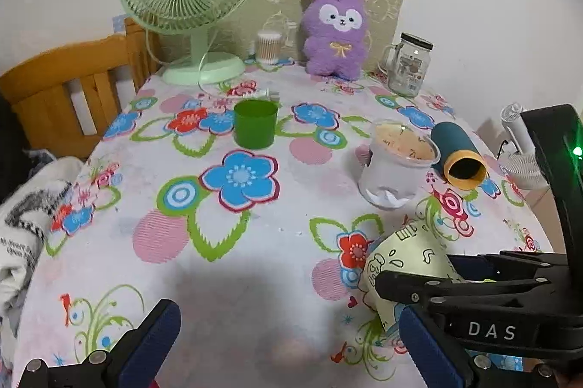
[request] Looking at the green cup @ (256,125), how wide is it?
[reply] 0.050 m
[request] The purple plush @ (337,34) or the green cup @ (256,125): which one is farther away from the camera?
[reply] the purple plush
[request] Quick one: depth of the teal tube @ (458,157)?
[reply] 0.280 m
